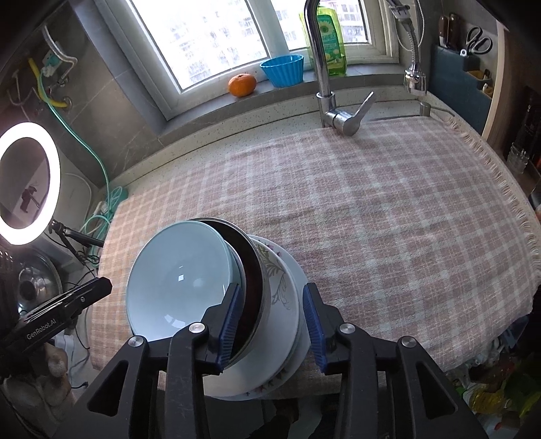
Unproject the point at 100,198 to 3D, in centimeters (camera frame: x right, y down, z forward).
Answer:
(-64.2, -13.8, 57.6)

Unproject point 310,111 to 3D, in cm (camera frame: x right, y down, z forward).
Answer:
(10.0, -32.5, 47.3)

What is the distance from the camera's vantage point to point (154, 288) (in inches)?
6.19

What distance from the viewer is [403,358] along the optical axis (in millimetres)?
55

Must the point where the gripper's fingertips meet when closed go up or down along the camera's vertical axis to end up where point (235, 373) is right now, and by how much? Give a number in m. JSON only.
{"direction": "down", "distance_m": 0.094}

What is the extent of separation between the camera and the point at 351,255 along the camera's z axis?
24.0 cm

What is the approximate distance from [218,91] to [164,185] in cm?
33.2

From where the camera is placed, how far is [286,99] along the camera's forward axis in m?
0.45

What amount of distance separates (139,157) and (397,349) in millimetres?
717

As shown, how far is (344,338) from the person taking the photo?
0.07m

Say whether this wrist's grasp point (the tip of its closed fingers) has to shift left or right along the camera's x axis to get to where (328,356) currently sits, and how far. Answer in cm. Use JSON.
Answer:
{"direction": "right", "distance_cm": 2.0}

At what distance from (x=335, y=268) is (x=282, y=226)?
9.4 cm

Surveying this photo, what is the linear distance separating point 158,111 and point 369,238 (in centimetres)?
66.4

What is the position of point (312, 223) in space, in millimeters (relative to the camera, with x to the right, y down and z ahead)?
(55, -15, 276)

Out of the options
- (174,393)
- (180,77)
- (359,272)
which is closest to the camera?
(174,393)

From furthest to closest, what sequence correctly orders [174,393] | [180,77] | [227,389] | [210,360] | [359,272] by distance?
[180,77] → [359,272] → [227,389] → [210,360] → [174,393]

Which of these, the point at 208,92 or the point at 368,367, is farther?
the point at 208,92

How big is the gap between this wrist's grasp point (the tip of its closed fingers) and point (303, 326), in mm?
84

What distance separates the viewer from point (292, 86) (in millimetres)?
425

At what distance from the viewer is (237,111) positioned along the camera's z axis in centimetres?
46.9

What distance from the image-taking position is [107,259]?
37.3 centimetres

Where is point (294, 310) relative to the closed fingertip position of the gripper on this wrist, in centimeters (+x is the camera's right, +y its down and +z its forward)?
(2.0, 3.5, 5.9)

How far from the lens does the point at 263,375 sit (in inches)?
6.15

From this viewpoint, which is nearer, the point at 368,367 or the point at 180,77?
the point at 368,367

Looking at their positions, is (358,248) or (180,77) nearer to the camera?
(358,248)

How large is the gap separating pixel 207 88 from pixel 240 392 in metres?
0.69

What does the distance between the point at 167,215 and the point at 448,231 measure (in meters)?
0.48
